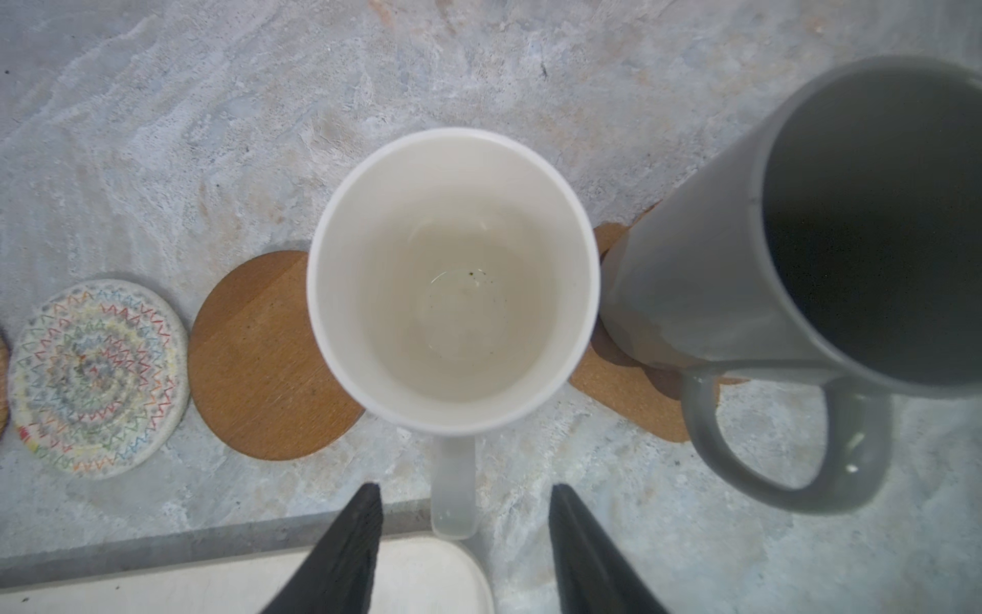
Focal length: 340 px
Q: How far past the fingertips, in the pointing direction, is the cream mug at x=451, y=277, in centimeters? Reply in plain English.
A: Roughly 12.2 centimeters ahead of the tips.
Q: The grey mug at x=706, y=277 on the left side of the tool?
A: No.
Q: You're looking through the wrist camera. How would you move to aim straight at the cream mug at x=451, y=277, in centimeters? Reply in plain English.
A: Roughly 0.5 centimeters left and 1.3 centimeters up.
Q: How far forward until the jaws are level with the grey mug at x=706, y=277, in centimeters? Reply in plain English.
A: Roughly 3.1 centimeters.
